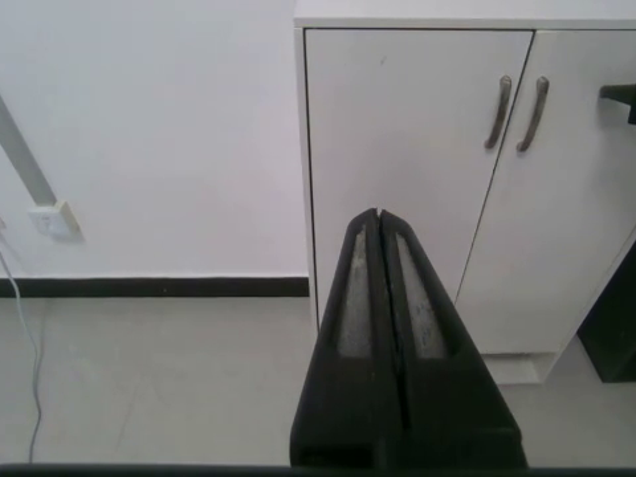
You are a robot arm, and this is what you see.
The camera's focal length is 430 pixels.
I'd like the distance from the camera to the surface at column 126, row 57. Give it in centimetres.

75.8 centimetres

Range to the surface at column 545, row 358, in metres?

0.921 metres

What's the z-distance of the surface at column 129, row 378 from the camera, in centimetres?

101.7 centimetres

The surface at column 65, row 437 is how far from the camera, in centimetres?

92.8 centimetres

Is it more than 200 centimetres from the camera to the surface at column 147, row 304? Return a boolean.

false

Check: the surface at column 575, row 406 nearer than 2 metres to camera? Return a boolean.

true

